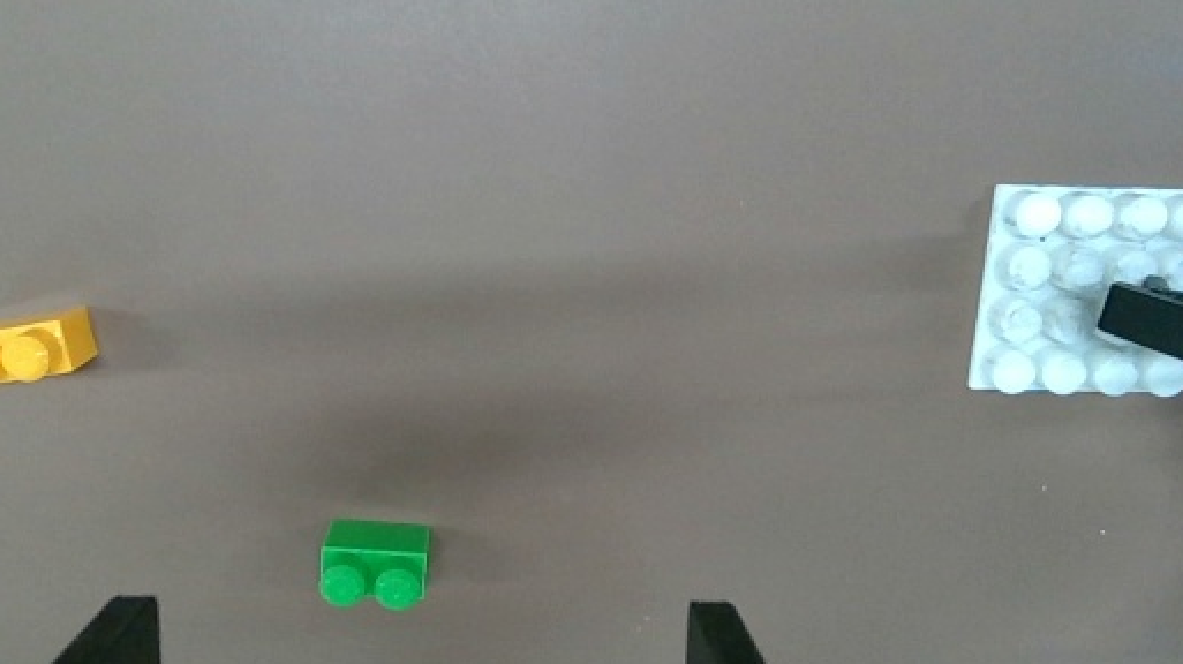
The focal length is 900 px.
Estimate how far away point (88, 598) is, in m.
0.572
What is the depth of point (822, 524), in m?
0.572
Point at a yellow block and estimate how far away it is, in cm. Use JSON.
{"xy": [28, 351], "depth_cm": 48.5}
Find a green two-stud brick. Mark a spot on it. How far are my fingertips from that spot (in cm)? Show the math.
Where the fingertips would meet: pixel (428, 619), depth: about 16.4 cm
Green two-stud brick: pixel (372, 559), depth: about 52.8 cm
Forward = object depth - fingertip depth = 52.8 - 16.4 = 36.4 cm
Right of the fingertips: about -5.6 cm
Down from the fingertips: about 10.2 cm
Straight-line distance = sqrt(forward^2 + right^2 + down^2) = sqrt(36.4^2 + (-5.6)^2 + 10.2^2) = 38.2 cm
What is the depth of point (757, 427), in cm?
55.8
